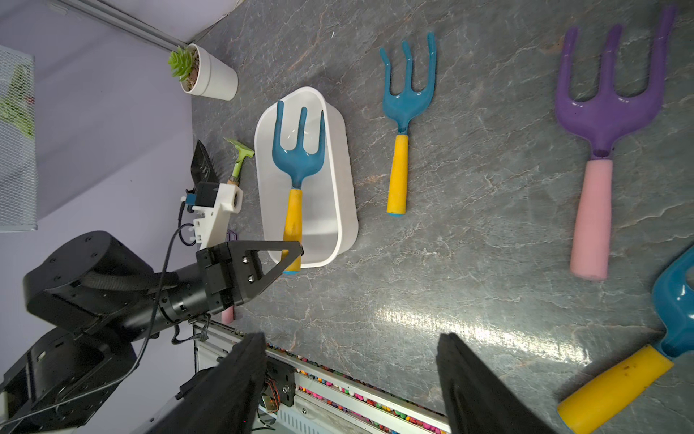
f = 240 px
1. I want a half-size crop that excludes the pink handle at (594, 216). Which half do I discard, right or left?
Options: left | right
right
2. Would a gripper nudging the pink handle straight to the image's vertical midline push it right or left?
Options: right | left
left
